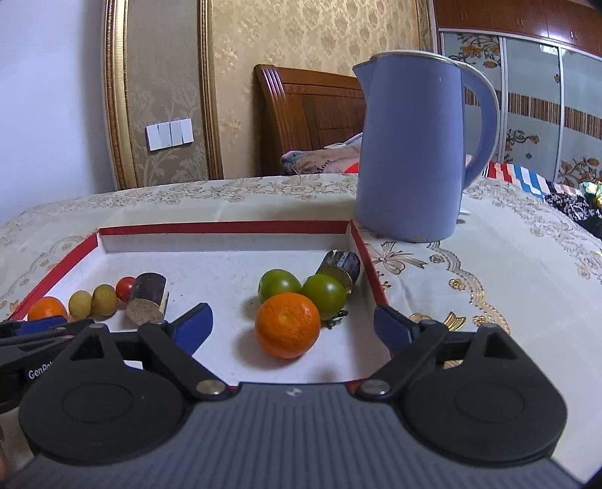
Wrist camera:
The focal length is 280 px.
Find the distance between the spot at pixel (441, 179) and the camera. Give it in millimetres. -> I'd estimate 299 mm.
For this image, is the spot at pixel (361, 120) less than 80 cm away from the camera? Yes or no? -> no
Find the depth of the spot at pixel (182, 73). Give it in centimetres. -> I'd estimate 82.8 cm.
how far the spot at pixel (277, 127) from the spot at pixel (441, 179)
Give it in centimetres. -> Close to 94.2 cm.
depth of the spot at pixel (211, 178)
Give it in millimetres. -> 1059 mm, roughly.
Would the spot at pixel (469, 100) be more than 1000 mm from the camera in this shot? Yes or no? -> yes
